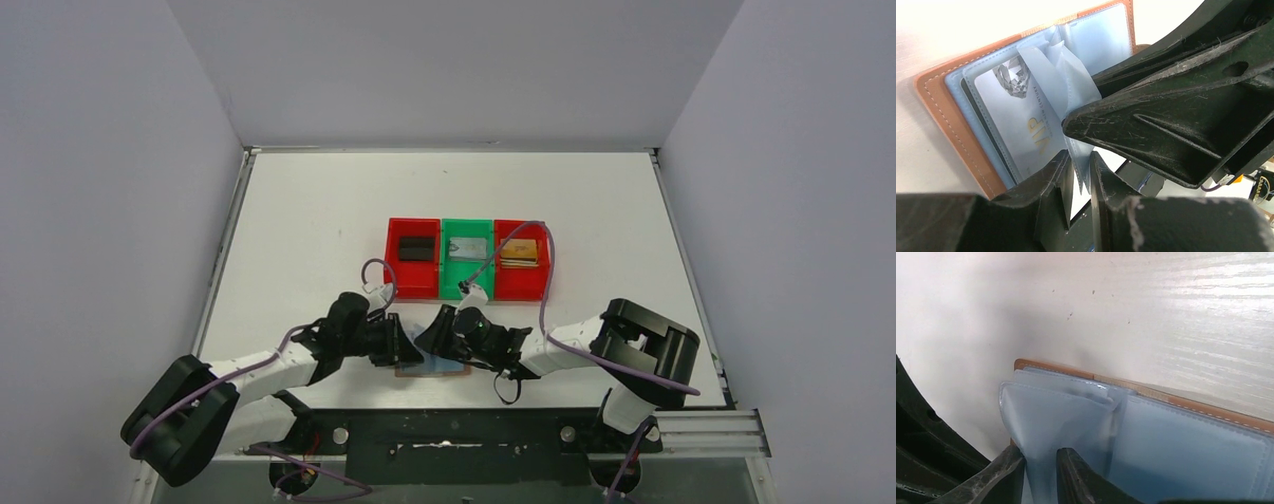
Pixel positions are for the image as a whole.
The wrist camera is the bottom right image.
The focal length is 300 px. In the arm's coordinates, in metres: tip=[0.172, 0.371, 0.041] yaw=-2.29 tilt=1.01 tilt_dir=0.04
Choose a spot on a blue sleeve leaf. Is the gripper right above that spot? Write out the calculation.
Blue sleeve leaf: at (1057, 415)
Spot straight below the gripper: (1079, 442)
Error right in the image ≈ 0.014 m (measured in the arm's xy plane; from this camera angle, the point appears left of the landing spot)
Error up in the image ≈ 0.022 m
Image right, in the arm's axes = (cos(yaw), sin(yaw)) = (cos(-2.29), sin(-2.29)) = (-0.659, -0.752)
Image up, in the arm's axes = (-sin(yaw), cos(yaw)) = (0.752, -0.659)
Move = error right × image right + error up × image up = 0.014 × (-0.659, -0.752) + 0.022 × (0.752, -0.659) = (0.007, -0.025) m
New position = tip + move = (0.172, 0.371) + (0.007, -0.025) = (0.179, 0.346) m
Length of the move = √(0.007² + (-0.025)²) = 0.026 m
Lined up (within 0.02 m)? 0.026 ≥ 0.02, so no
